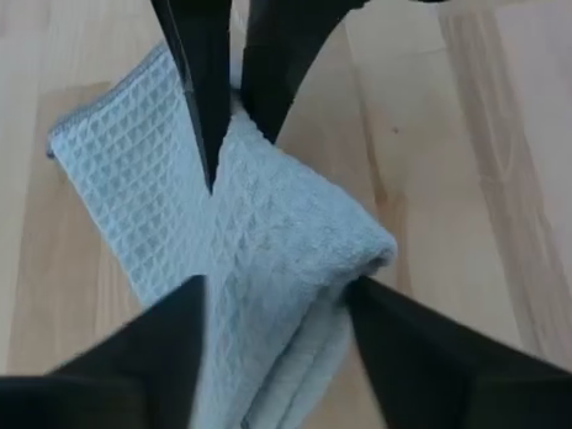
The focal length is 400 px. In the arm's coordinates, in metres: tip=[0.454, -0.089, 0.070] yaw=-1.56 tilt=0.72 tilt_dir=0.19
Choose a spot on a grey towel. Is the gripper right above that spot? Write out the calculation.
Grey towel: at (241, 234)
Where the gripper would land: (280, 295)
Offset right in the image: about -0.012 m
Offset up in the image: about 0.019 m
Image right, in the arm's axes = (cos(yaw), sin(yaw)) = (cos(-1.56), sin(-1.56)) = (0.011, -1.000)
Image up, in the arm's axes = (-sin(yaw), cos(yaw)) = (1.000, 0.011)
Move = offset right * image right + offset up * image up = -0.012 * (0.011, -1.000) + 0.019 * (1.000, 0.011) = (0.019, 0.012) m
Target = tip + move = (0.454, -0.089) + (0.019, 0.012) = (0.473, -0.077) m
Distance to move = sqrt(0.019^2 + 0.012^2) = 0.022 m
Lined up (within 0.02 m)? 0.022 >= 0.02, so no
